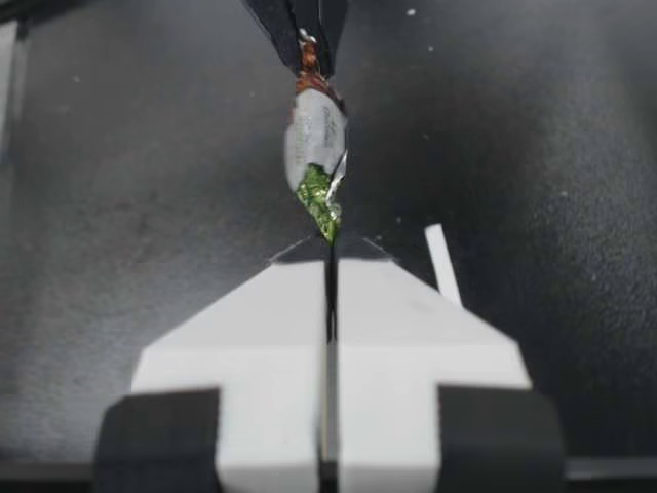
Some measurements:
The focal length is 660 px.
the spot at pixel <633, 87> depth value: 0.364 m
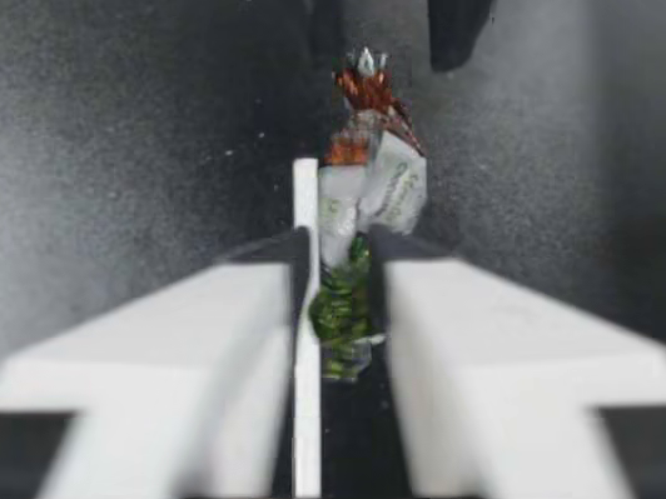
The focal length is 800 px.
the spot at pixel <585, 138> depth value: 0.336 m
